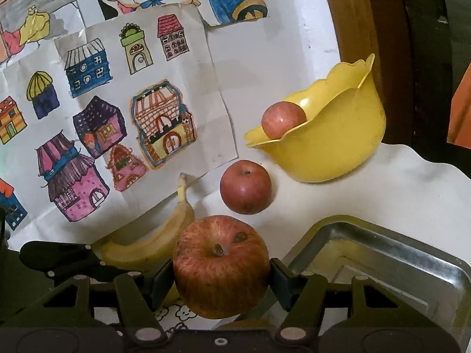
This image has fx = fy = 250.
Can you estimate how wide the streaked red apple @ <220, 266> actually is? A rough figure will do. -> About 49mm
Camera-to-streaked red apple @ <220, 266> range? A rough figure will do. -> About 113mm
If you measured straight from the metal tray @ <423, 260> to the streaked red apple @ <220, 266> with a ruler, what would you get? A rough figure will do. -> About 216mm
